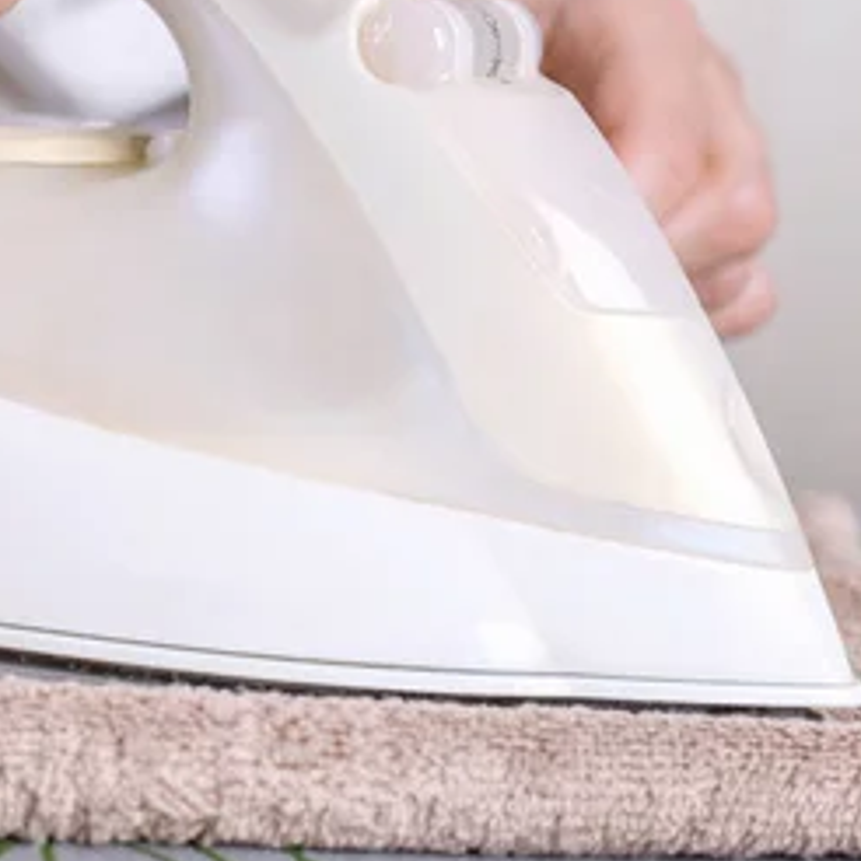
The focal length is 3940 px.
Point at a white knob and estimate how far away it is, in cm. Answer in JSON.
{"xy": [449, 40], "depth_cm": 63.5}
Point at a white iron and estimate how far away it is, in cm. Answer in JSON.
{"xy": [54, 316], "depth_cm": 66.3}
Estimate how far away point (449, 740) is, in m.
0.583
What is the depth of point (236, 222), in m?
0.654
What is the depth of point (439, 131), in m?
0.633
